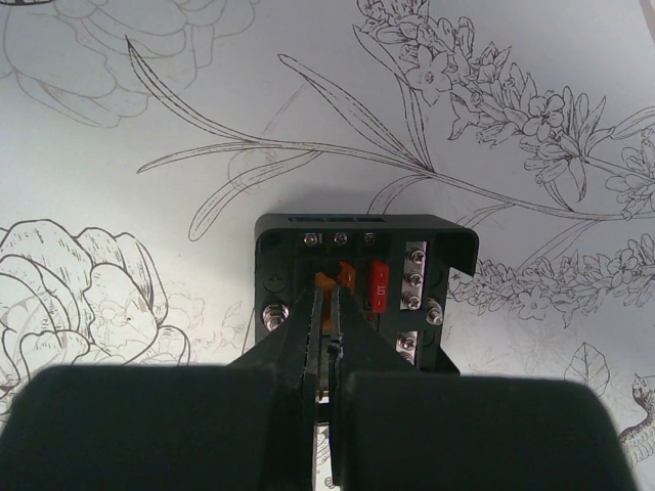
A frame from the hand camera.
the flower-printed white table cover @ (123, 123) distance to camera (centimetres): 15.3
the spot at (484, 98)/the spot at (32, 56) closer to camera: spot at (32, 56)
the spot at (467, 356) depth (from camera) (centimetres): 21.5
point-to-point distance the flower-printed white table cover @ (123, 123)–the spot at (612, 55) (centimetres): 21.9
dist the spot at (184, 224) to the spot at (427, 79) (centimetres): 12.1
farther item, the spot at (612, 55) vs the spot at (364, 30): spot at (612, 55)
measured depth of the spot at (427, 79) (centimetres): 17.3
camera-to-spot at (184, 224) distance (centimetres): 16.8
